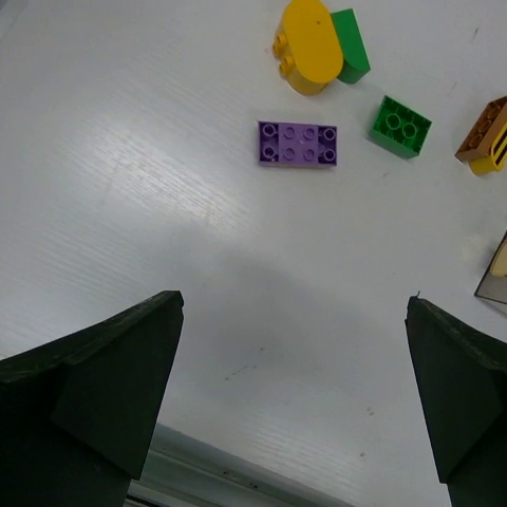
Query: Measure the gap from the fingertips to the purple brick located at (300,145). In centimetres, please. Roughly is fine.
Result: 20
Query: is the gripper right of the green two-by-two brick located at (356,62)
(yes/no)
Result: No
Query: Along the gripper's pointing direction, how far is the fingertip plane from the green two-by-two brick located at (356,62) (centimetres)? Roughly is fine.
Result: 23
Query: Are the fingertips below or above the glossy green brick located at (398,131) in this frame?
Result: Below
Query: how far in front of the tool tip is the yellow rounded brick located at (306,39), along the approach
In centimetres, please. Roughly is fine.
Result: 23
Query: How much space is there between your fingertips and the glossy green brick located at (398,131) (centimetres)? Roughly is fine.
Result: 24
